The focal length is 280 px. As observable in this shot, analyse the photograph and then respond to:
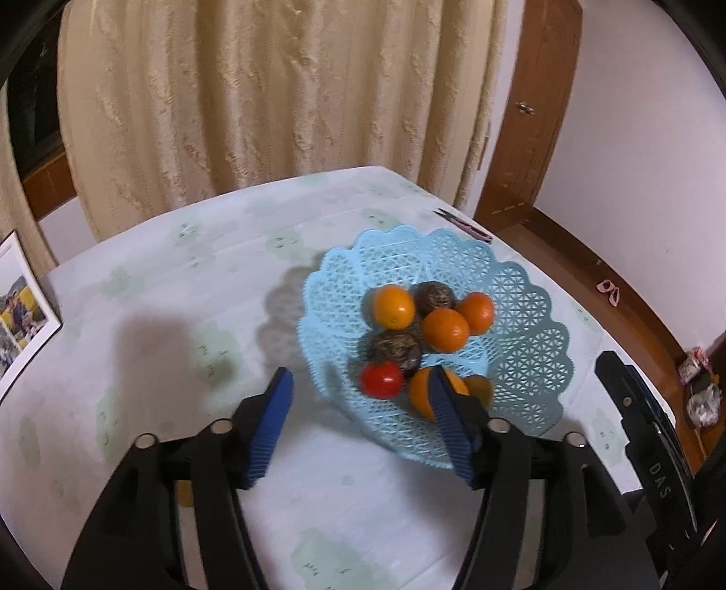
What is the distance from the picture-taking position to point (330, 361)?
0.597 ft

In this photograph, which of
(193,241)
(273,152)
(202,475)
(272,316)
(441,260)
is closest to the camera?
(202,475)

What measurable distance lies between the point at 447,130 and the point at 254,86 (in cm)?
58.3

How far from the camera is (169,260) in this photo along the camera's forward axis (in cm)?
28.1

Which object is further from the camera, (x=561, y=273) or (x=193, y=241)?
(x=561, y=273)

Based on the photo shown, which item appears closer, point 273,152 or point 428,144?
point 273,152

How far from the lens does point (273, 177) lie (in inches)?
24.60

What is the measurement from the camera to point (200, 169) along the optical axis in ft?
1.729

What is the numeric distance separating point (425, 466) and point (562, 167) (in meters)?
2.451

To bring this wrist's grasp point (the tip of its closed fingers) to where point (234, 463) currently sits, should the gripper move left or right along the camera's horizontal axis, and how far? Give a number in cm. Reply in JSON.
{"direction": "left", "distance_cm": 3.5}

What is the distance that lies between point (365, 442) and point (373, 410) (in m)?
0.031

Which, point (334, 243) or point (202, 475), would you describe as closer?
point (202, 475)

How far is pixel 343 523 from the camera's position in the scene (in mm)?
134

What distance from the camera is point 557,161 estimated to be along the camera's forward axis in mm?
1632

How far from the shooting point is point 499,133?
111.3 centimetres

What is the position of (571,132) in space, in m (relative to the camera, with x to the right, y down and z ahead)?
(1.650, -1.303, 1.409)

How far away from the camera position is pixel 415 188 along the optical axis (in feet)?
1.519

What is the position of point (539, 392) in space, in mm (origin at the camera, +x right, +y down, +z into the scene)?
(136, 70, 171)

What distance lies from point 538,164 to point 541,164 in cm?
5.3

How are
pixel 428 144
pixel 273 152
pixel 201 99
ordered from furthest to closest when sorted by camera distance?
pixel 428 144 → pixel 273 152 → pixel 201 99

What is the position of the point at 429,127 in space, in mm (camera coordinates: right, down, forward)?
(224, -551, 755)

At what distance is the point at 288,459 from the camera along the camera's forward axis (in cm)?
16.1

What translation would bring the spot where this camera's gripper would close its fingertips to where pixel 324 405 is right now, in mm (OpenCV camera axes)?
(-26, 43, 62)

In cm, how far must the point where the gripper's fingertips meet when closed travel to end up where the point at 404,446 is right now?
5.2

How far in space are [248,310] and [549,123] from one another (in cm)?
217.6

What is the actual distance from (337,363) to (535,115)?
1875 mm

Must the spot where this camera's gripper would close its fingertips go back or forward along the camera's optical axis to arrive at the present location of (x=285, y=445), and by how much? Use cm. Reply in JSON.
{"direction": "forward", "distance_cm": 3.8}
